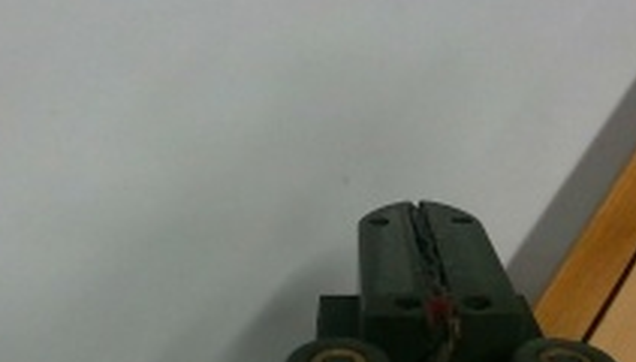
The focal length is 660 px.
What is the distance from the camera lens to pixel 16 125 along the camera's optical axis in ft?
0.51

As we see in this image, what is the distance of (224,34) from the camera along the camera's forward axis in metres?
0.16

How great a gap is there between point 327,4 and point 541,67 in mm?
54

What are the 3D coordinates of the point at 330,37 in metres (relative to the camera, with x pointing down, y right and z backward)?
(-0.034, 0.003, -0.161)

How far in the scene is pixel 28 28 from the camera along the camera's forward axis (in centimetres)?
16.8

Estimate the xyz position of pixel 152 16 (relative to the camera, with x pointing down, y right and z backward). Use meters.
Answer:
(-0.040, -0.041, -0.168)

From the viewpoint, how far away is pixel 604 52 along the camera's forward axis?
15.5 cm

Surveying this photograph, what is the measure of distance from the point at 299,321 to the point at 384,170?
1.50 inches

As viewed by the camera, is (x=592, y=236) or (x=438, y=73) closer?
(x=592, y=236)

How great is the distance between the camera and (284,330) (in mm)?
127

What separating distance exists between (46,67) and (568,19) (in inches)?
4.96

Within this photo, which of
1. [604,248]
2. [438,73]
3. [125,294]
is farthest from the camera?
[438,73]

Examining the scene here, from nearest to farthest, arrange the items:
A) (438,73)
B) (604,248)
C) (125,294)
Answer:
(604,248) → (125,294) → (438,73)

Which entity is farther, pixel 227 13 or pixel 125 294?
pixel 227 13

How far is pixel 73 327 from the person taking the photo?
13.1 cm

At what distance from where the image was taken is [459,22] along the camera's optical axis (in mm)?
161

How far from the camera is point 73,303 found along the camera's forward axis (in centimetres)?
13.3

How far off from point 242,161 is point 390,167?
0.106 feet

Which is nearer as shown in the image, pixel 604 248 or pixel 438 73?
pixel 604 248

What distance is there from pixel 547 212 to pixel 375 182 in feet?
0.12

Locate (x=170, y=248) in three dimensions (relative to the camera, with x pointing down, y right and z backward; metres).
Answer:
(0.014, -0.031, -0.137)

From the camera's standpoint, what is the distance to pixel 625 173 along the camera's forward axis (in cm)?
11.7
